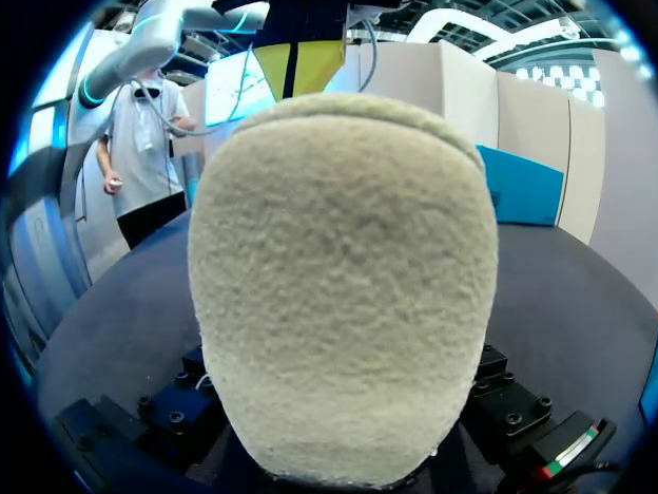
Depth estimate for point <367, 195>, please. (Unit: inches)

Looks like 1.4 inches.

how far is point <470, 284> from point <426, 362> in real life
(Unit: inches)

Looks like 0.8 inches.

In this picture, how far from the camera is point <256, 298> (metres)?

Depth: 0.041 metres.

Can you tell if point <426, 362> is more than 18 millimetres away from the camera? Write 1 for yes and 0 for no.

1

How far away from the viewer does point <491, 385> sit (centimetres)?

4.8 centimetres or so.

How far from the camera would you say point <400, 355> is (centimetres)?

Close to 3.9 centimetres.

